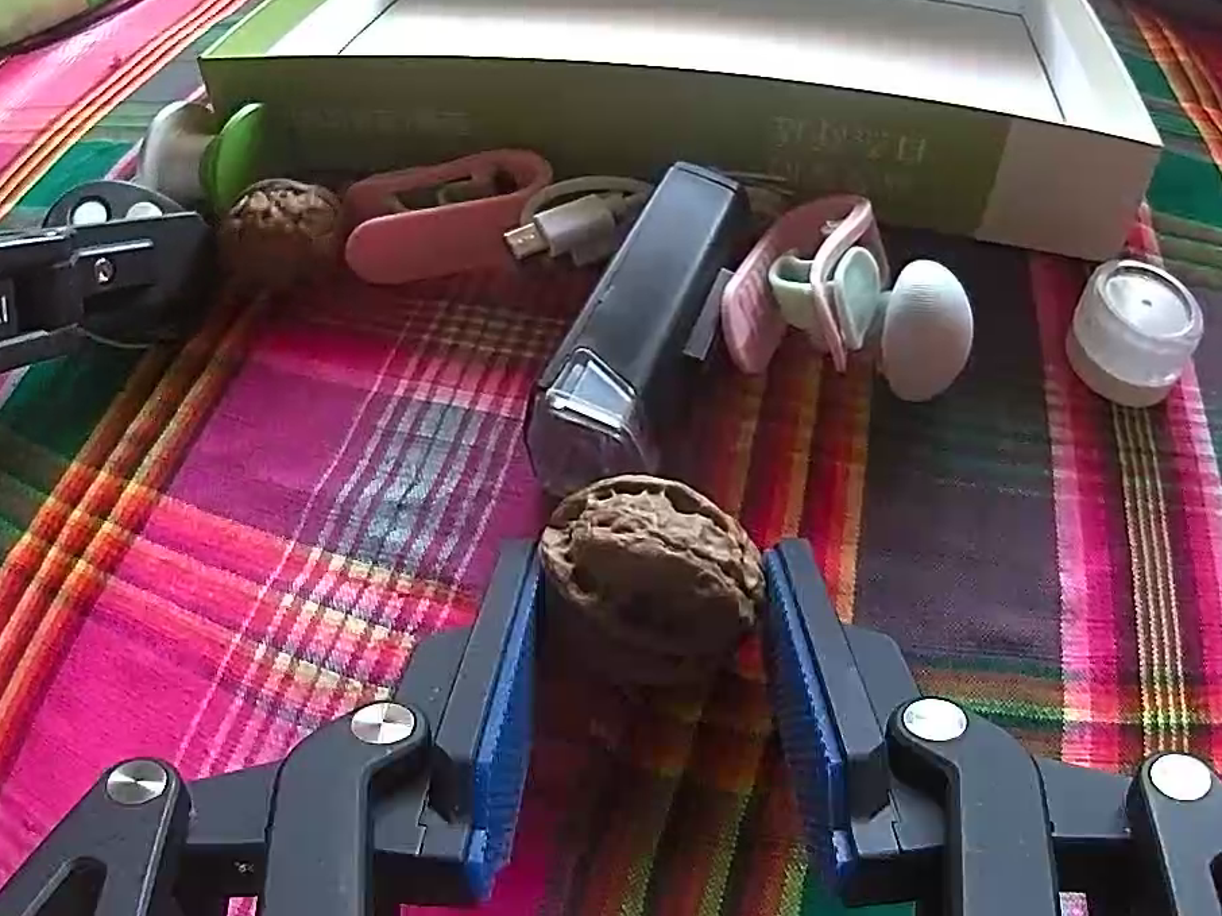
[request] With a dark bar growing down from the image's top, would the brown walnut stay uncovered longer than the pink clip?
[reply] yes
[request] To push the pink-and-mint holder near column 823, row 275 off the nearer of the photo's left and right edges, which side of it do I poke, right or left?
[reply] left
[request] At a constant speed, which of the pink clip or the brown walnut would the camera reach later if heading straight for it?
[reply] the pink clip
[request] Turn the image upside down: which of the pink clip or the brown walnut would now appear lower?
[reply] the pink clip
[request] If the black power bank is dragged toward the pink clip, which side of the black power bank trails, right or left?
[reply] right
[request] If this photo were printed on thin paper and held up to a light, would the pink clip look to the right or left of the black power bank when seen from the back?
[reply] right
